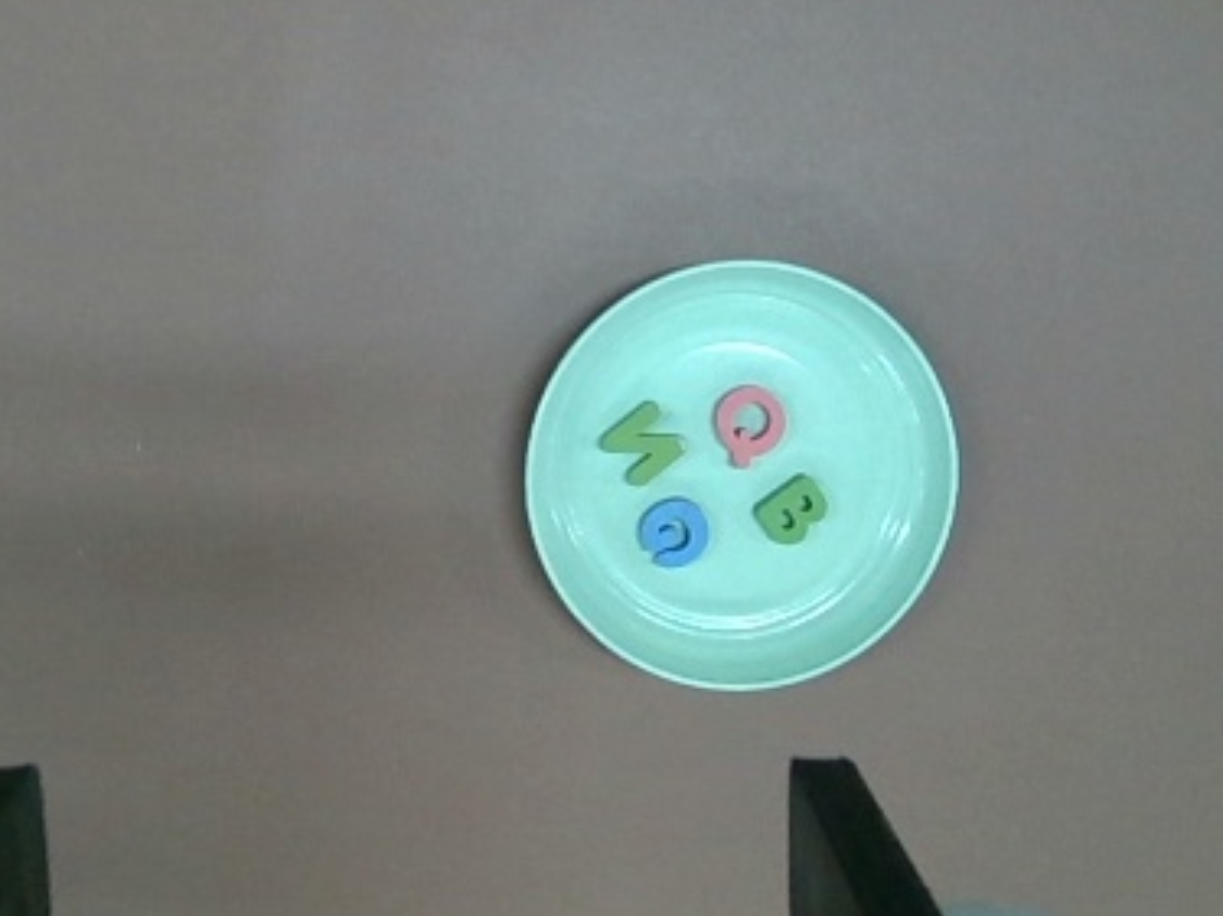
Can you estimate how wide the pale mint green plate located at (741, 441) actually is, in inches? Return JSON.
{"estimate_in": 7.8}
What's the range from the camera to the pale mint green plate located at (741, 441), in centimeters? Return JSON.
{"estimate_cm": 58.9}
